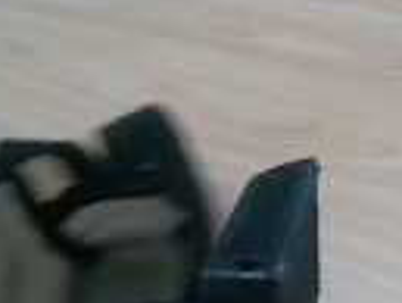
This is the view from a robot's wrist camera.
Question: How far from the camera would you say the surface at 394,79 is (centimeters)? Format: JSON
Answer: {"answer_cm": 33.4}

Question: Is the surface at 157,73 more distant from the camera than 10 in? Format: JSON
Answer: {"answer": true}

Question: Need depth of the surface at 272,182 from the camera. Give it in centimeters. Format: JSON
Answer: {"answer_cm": 9.6}

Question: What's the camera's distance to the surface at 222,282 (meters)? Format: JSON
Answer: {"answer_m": 0.074}

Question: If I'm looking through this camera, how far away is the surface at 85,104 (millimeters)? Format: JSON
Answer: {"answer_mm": 378}

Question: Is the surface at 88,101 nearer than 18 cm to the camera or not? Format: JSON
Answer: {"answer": false}

